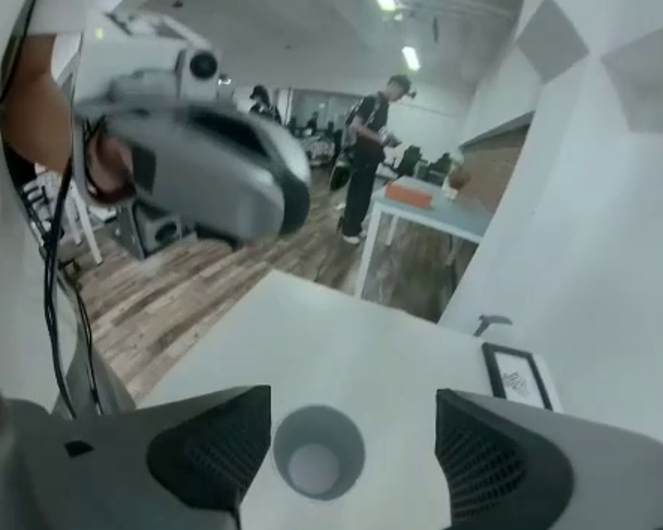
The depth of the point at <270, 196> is 2.9 inches.
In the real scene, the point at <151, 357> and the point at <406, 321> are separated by 51.8 inches, point to point.
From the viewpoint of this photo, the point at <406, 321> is 15.7 inches away.
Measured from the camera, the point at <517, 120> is 42.3 inches away.
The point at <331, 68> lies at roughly 170.8 inches from the camera.
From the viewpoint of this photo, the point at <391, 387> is 11.2 inches away.
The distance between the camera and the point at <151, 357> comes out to 39.4 inches.
